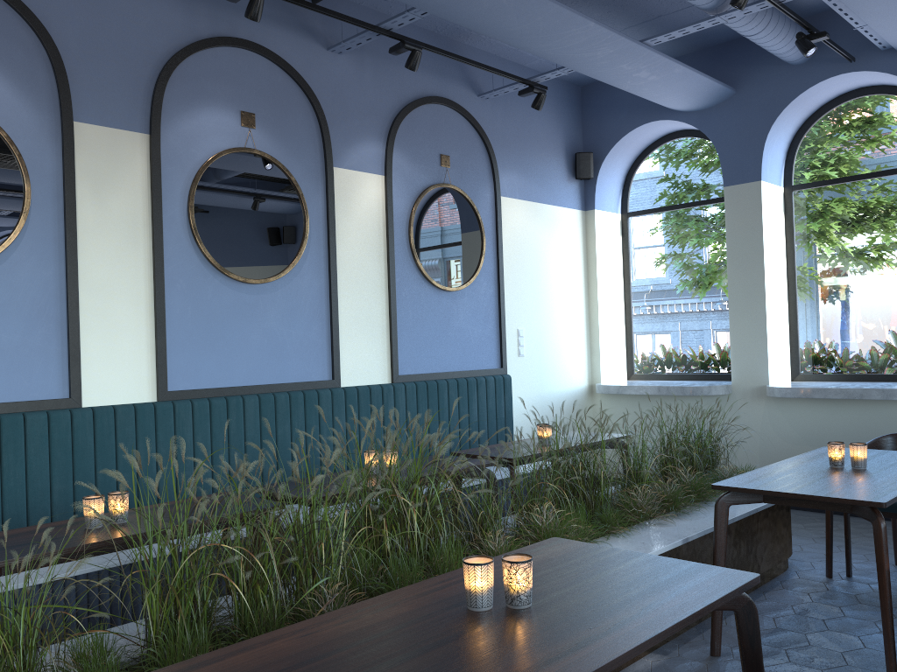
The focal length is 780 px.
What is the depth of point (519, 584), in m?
1.905
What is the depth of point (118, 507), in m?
3.042
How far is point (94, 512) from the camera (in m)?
2.968
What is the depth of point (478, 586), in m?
1.899
